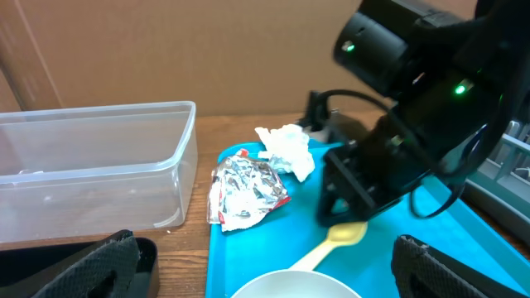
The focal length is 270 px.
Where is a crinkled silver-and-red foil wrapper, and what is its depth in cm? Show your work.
Location: (247, 194)
Opposite edges: (207, 213), (272, 169)
Size in pixels = sqrt((272 - 207)^2 + (213 - 169)^2) = 78 px
Real size ≈ 9.1 cm
Distance = focal length * real size / size in pixels = 270 * 9.1 / 78 = 31.5 cm
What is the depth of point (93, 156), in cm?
43.2
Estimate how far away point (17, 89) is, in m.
0.582
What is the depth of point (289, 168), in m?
0.378
